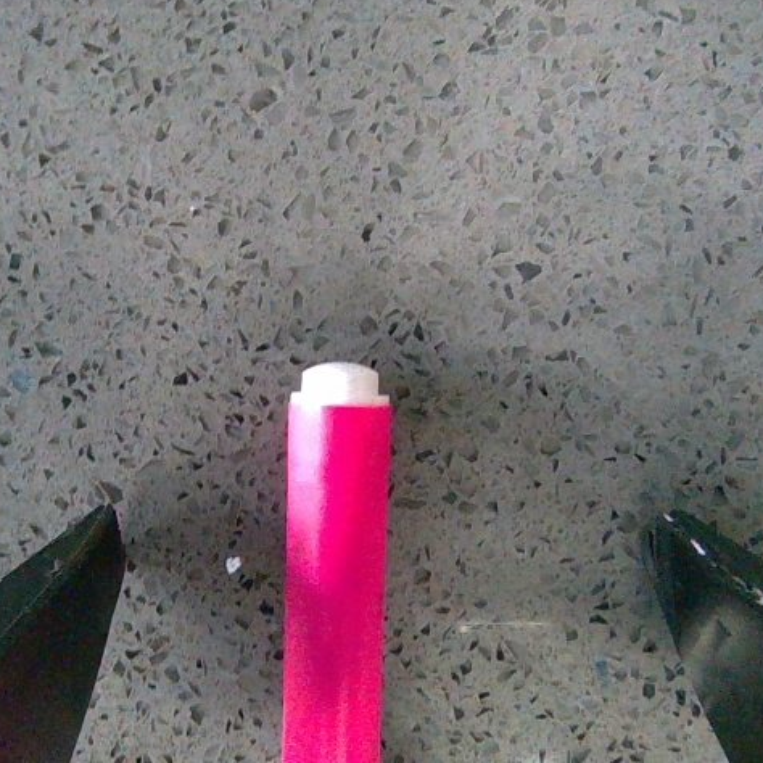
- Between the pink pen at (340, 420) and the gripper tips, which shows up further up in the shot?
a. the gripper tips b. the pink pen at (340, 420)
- b. the pink pen at (340, 420)
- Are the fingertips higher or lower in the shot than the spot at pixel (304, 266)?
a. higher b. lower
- b. lower
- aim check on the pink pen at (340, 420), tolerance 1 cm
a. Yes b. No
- b. No
